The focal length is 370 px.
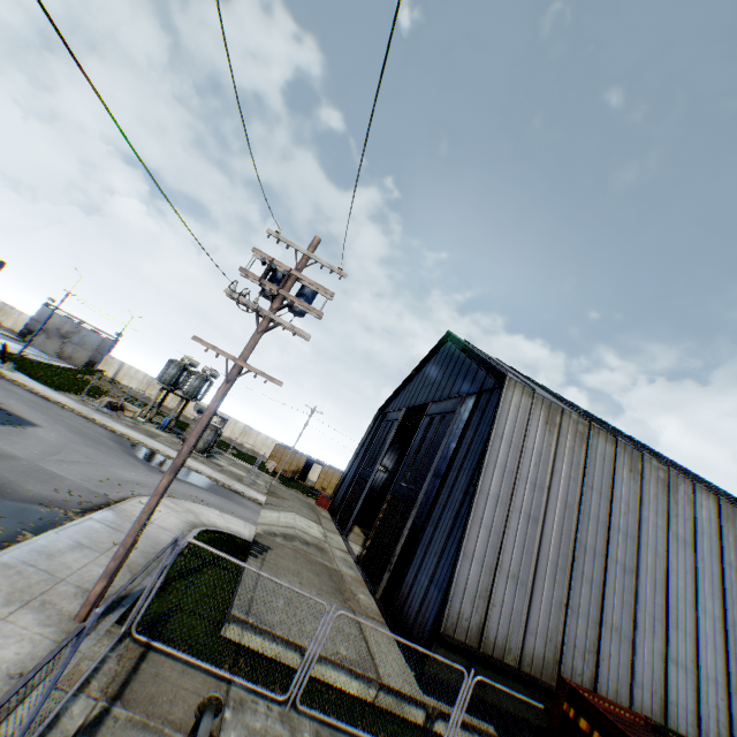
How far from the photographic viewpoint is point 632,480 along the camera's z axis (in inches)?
618

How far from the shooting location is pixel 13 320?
169 ft

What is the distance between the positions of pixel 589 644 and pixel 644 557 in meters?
4.33

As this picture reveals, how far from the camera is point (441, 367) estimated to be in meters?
26.2

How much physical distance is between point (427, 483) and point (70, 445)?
17840 mm

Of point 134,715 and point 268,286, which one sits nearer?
point 134,715

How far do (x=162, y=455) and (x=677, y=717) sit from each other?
2928 centimetres

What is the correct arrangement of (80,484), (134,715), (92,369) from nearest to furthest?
1. (134,715)
2. (80,484)
3. (92,369)

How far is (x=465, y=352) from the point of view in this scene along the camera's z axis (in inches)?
904

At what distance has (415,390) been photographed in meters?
29.6

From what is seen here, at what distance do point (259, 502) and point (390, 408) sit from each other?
13904mm

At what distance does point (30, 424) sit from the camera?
1831 cm

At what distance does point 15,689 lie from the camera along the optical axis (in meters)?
3.11

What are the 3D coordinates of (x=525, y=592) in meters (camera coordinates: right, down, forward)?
(5.32, 7.58, 12.48)

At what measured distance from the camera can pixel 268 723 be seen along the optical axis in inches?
286

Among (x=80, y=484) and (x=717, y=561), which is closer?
(x=80, y=484)

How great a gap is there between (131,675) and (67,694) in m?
1.36

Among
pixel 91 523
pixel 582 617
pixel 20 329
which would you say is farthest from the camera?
pixel 20 329

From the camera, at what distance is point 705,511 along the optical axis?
16344 mm

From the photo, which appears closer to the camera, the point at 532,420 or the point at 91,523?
the point at 91,523

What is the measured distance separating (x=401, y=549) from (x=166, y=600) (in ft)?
34.4

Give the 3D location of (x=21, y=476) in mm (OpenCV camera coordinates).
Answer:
(-11822, 3666, 12547)

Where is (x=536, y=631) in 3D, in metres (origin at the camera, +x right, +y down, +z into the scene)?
(5.50, 8.64, 12.10)
